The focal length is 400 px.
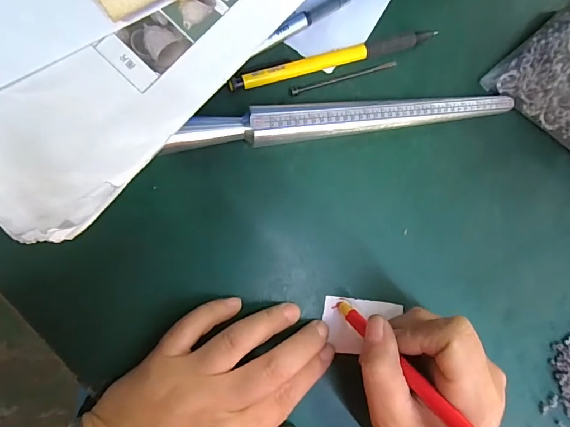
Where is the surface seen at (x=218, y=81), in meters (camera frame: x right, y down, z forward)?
(-0.026, -0.051, 0.156)

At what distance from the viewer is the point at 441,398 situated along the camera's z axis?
0.649 ft

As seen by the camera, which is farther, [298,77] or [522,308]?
[522,308]

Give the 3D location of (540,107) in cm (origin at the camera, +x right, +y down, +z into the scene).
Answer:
(17.8, -7.4, 27.9)

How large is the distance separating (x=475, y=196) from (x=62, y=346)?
0.28m

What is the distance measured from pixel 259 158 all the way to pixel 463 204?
0.15m

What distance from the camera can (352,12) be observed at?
0.26m

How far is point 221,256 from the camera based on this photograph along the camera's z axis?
0.26 metres

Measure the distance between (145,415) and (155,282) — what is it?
0.07 meters

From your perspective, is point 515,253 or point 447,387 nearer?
point 447,387

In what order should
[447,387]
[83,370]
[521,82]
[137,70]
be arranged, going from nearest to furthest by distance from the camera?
[137,70], [447,387], [83,370], [521,82]

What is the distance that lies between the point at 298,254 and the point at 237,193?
56mm

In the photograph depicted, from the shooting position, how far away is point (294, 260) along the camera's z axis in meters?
0.26

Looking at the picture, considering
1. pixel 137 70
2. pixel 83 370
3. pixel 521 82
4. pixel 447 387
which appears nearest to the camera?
pixel 137 70

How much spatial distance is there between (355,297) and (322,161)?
0.296 feet

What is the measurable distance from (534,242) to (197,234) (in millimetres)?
240

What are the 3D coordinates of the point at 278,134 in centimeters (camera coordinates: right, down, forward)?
(-0.4, -4.6, 23.3)

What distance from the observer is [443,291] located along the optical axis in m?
0.28

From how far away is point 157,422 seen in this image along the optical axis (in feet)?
0.66

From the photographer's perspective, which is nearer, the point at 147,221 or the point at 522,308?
the point at 147,221

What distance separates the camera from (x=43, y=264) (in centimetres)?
22.2

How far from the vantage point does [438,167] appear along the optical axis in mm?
277

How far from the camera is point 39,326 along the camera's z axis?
0.741 ft
